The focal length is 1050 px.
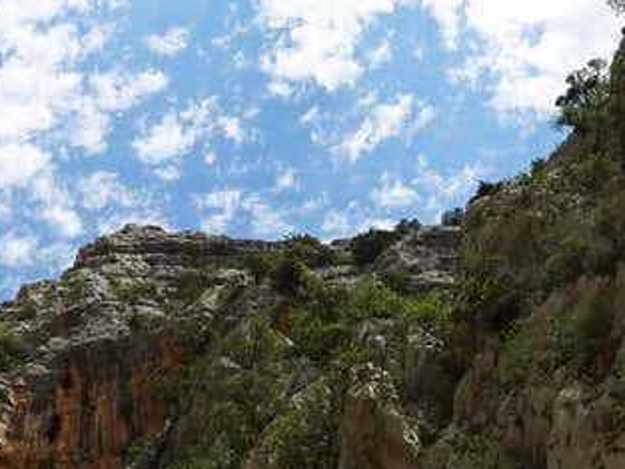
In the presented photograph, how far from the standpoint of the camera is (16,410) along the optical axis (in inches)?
1986

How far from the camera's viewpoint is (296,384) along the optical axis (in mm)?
37642

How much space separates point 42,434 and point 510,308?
101 ft

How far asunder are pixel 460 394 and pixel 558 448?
5241 millimetres

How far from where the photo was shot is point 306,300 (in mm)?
47147

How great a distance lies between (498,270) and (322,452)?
7.50 meters

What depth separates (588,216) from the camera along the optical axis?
25.8 m

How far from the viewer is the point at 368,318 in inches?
1466

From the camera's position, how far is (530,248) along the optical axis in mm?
27897

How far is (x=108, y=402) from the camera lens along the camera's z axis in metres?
52.3

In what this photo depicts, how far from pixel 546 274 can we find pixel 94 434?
31.7 m

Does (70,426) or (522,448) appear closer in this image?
(522,448)

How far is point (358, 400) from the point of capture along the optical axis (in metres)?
27.9

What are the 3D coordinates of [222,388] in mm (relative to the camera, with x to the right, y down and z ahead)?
(-3622, 6094, 41952)

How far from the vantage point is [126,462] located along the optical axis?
165 ft

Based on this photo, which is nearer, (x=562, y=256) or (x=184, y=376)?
(x=562, y=256)

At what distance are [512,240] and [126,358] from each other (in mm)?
29240

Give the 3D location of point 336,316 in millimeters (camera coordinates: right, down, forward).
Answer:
(852, 3259, 42925)

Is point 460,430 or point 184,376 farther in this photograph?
point 184,376

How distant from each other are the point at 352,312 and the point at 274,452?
29.8ft

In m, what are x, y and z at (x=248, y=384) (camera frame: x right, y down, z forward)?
(-2.52, 5.75, 40.78)
